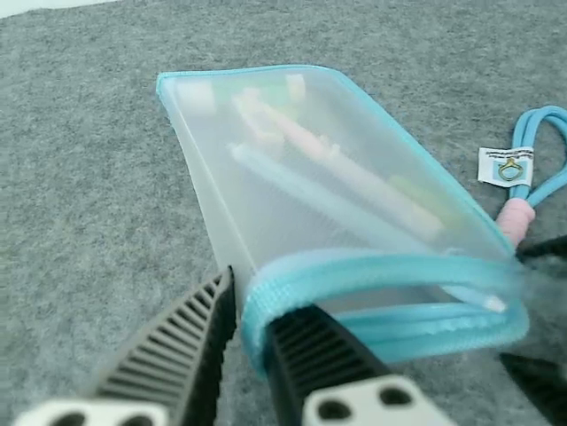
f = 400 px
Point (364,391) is 4.4 inches above the table.
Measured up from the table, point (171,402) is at 4.4 inches.
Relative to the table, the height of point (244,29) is 0.0 inches.
